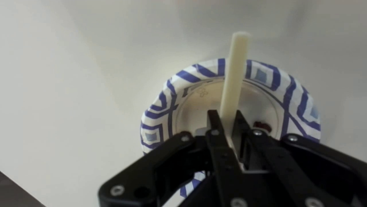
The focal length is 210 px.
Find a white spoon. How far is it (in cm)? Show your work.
Position in the image: (235, 66)
Edges: (227, 129), (240, 31)
Span in pixels = √((240 − 227)² + (129 − 31)²) = 99 px
Actual span ≈ 6.9 cm
Distance = focal length × actual span / span in pixels = 210 × 6.9 / 99 = 14.6 cm
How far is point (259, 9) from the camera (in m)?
0.165
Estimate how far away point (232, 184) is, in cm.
7.7
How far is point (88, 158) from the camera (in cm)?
25.2
